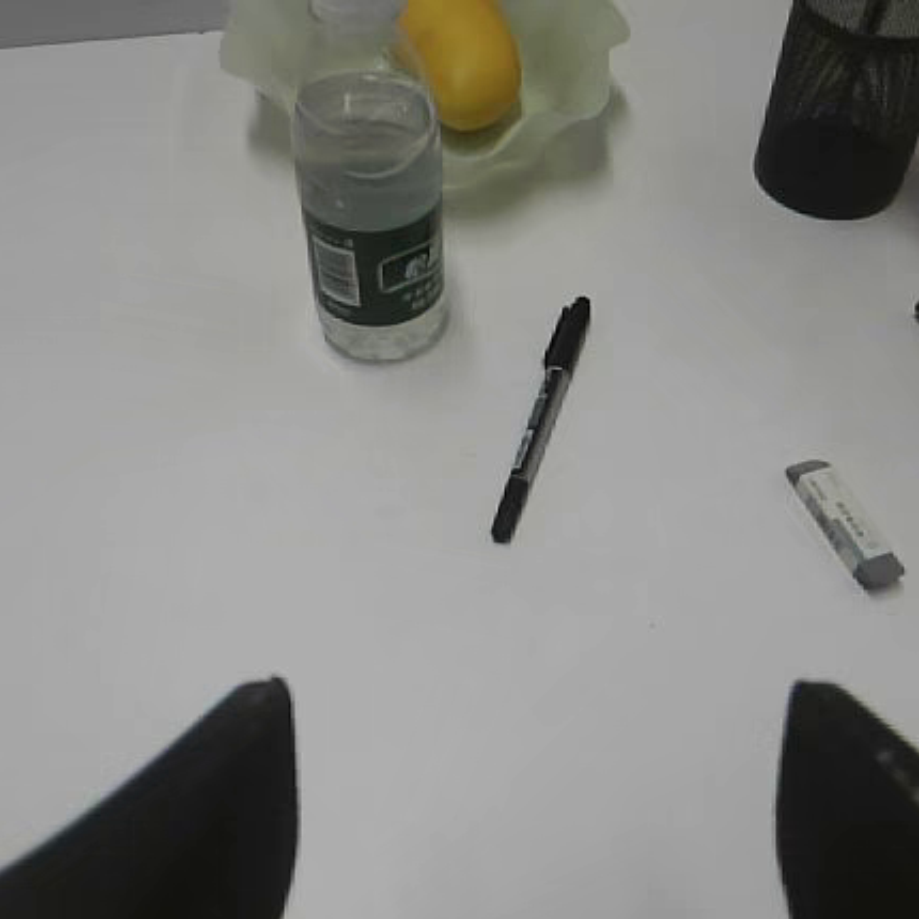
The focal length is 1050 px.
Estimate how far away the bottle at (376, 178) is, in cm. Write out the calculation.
Actual size ~ 5.6 cm
Endpoints: (301, 181), (441, 177)
Size in the image = sqrt((441 - 301)**2 + (181 - 177)**2) = 140 px
Distance = focal length * actual size / size in the image = 1050 * 5.6 / 140 = 42.0 cm
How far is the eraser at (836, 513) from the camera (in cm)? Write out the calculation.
Actual size ~ 6.3 cm
Endpoints: (801, 461), (888, 588)
Size in the image = sqrt((888 - 801)**2 + (588 - 461)**2) = 154 px
Distance = focal length * actual size / size in the image = 1050 * 6.3 / 154 = 43.0 cm
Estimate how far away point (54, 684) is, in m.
0.38
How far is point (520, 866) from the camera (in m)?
0.34
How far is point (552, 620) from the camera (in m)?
0.40
